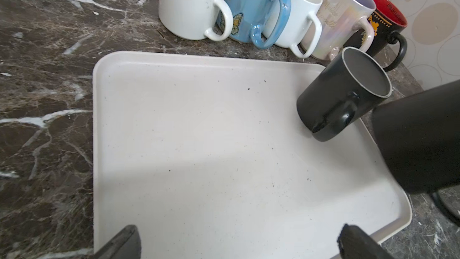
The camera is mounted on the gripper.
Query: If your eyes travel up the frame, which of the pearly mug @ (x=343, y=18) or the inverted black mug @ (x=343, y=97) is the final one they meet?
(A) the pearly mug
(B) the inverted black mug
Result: (A) the pearly mug
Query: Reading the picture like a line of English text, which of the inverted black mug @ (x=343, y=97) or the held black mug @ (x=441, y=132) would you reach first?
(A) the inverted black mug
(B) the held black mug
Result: (A) the inverted black mug
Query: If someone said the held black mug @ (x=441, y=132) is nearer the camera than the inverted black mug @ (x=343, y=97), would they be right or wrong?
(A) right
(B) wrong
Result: (A) right
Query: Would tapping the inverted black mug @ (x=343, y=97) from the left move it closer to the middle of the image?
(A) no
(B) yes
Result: (A) no
